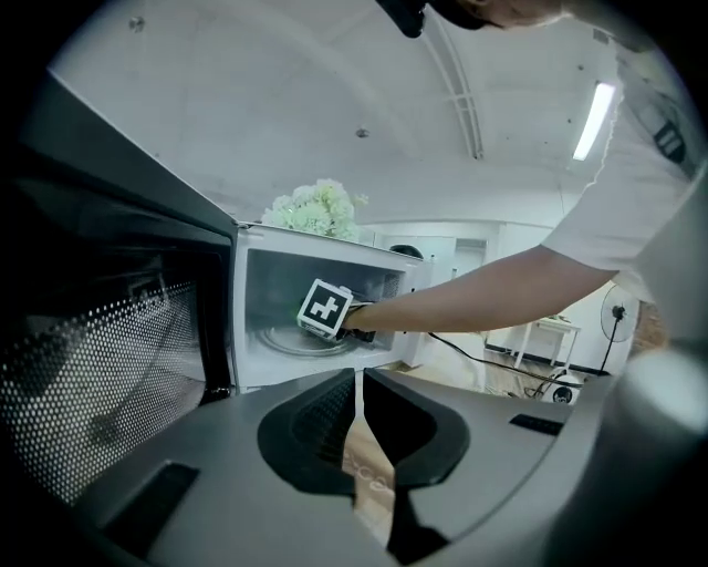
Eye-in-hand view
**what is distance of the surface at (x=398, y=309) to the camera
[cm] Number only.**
24.0

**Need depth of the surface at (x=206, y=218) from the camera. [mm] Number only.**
92

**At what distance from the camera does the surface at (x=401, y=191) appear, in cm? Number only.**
325.5

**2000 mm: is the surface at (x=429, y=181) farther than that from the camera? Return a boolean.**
True

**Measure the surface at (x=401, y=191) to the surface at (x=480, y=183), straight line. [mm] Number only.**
1595

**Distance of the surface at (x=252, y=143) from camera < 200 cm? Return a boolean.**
False

